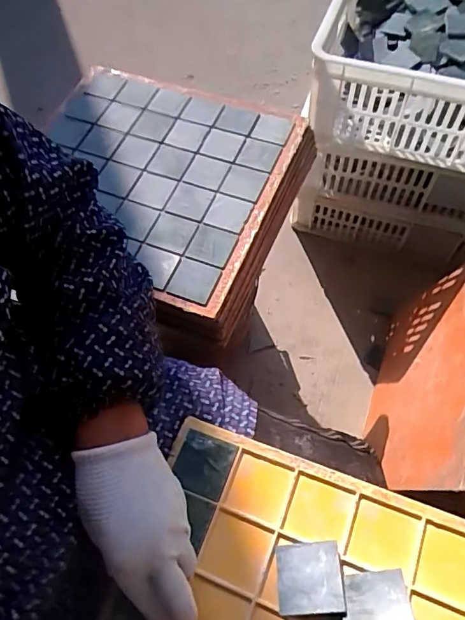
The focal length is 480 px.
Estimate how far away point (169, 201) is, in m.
0.621
